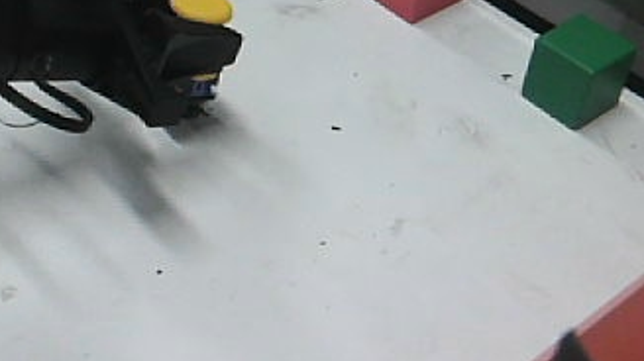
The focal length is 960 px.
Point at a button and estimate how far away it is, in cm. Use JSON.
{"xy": [197, 4], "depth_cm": 57.0}
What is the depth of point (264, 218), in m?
0.57
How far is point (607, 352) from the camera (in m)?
0.44
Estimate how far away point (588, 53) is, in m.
0.62
